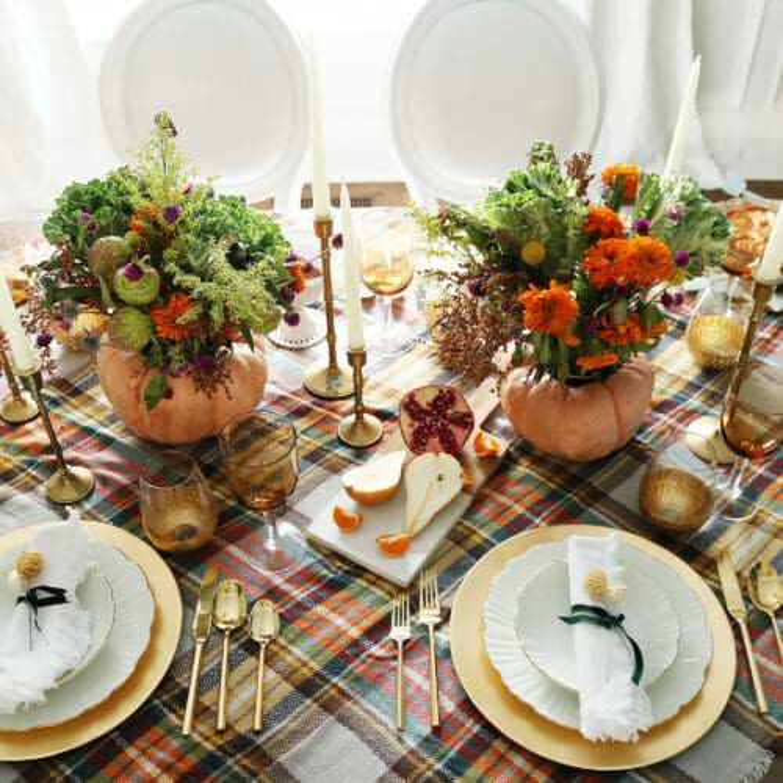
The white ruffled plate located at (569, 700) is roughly 0.27 m across.
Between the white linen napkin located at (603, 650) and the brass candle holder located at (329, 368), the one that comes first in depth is the white linen napkin.
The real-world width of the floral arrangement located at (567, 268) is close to 0.39 m.
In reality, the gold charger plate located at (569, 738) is 0.32 m wide.
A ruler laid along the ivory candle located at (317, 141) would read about 0.25 m.
